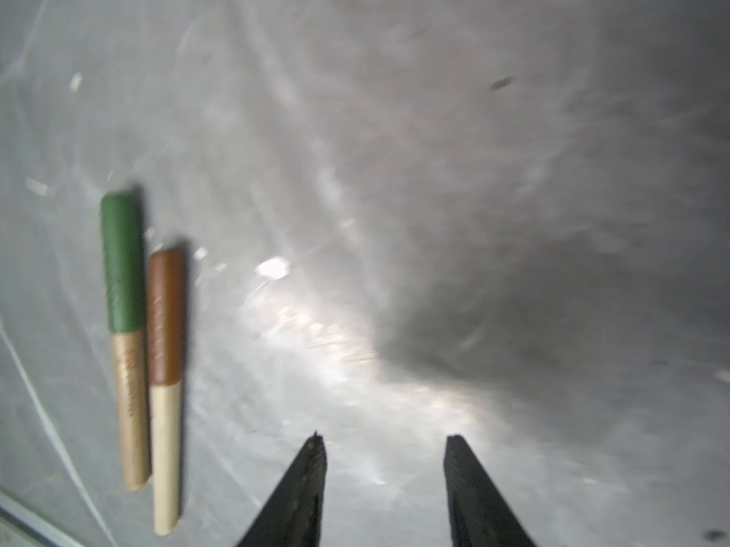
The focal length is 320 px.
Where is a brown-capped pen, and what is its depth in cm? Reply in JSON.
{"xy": [166, 263], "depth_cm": 13.5}
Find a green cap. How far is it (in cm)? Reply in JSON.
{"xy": [122, 241], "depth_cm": 13.7}
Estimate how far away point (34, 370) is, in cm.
17.0
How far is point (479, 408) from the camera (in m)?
0.13
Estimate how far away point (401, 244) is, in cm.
12.6
